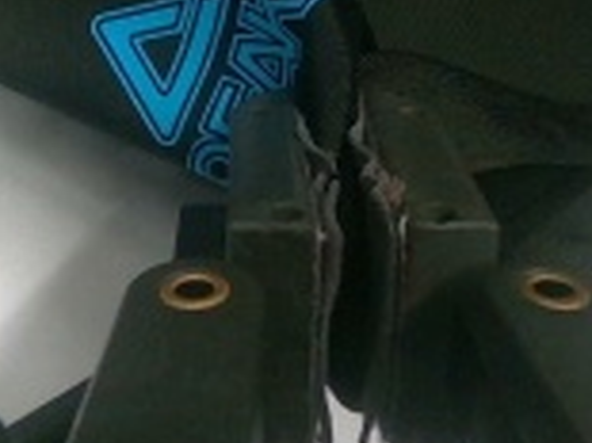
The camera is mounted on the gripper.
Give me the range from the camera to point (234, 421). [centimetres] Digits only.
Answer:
5.9
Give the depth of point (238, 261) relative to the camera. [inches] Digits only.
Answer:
3.1
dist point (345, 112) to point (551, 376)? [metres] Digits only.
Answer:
0.052
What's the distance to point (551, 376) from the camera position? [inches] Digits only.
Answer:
2.5
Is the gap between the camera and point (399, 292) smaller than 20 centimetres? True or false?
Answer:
true
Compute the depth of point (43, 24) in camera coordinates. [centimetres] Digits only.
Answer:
12.2
